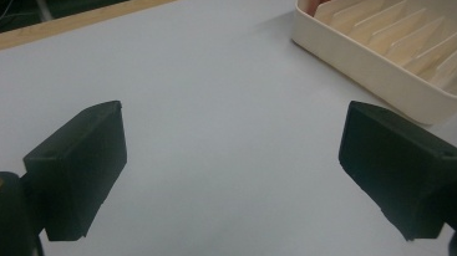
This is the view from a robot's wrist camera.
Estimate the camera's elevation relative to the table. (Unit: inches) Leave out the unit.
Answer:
8
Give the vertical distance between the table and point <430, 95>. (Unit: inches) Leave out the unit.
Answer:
2
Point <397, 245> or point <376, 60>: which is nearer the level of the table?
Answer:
point <397, 245>
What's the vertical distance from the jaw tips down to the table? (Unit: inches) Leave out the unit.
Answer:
5
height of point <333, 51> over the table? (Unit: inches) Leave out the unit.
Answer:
1
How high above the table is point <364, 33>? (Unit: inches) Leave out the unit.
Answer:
2
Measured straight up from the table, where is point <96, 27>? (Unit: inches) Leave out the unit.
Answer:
0
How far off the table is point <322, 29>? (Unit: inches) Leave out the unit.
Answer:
2
